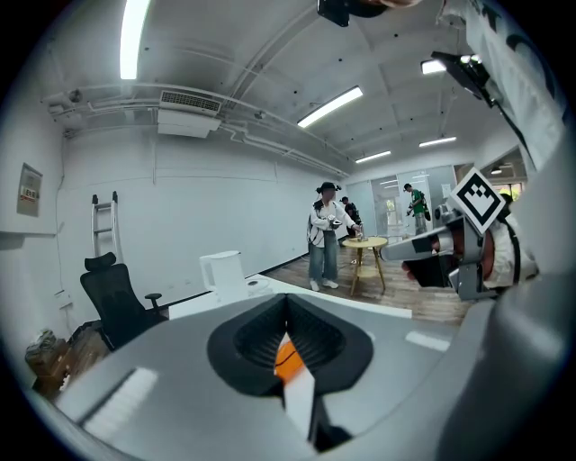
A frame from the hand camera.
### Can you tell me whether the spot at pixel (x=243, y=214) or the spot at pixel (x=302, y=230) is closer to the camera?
spot at pixel (x=243, y=214)

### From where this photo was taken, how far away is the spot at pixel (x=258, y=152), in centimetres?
272

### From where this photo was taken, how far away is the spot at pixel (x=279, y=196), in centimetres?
307

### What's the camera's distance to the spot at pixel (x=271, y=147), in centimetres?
246

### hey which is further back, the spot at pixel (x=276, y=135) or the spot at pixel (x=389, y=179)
spot at pixel (x=389, y=179)

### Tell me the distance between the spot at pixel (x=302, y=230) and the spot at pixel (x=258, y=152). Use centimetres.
215

